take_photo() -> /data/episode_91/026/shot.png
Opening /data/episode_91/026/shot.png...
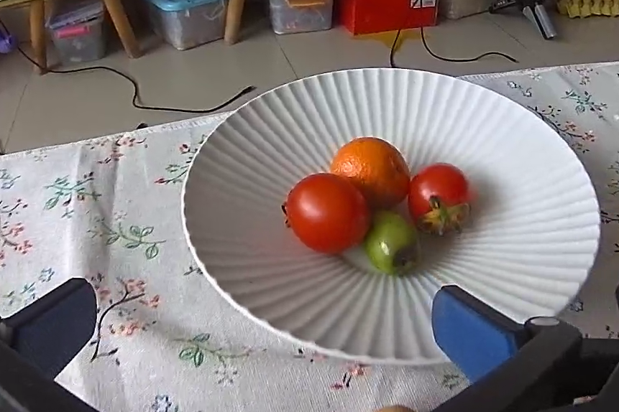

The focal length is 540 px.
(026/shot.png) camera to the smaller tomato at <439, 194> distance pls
Roughly 25.9 cm
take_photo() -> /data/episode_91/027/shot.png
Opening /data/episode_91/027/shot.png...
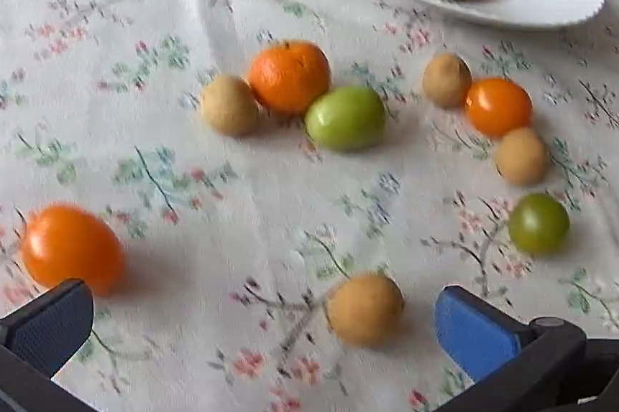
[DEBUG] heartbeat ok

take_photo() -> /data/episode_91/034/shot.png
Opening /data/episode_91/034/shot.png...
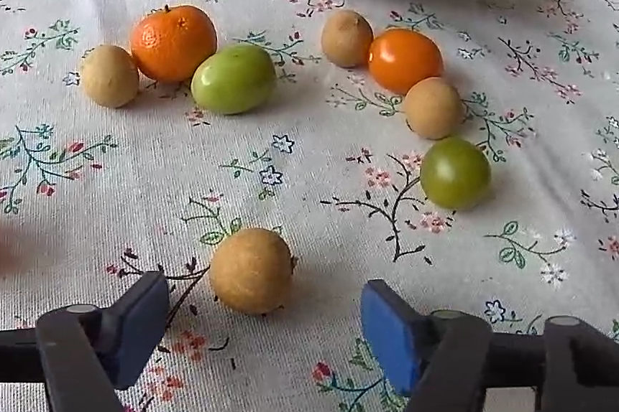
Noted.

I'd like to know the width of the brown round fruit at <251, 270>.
Roughly 2.5 cm
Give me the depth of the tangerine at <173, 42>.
Roughly 21.5 cm
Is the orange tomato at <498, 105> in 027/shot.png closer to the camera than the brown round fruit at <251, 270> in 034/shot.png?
No
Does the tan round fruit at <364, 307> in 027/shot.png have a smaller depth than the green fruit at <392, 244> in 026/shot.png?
Yes
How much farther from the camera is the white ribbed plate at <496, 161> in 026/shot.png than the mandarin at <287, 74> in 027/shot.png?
5.9 cm
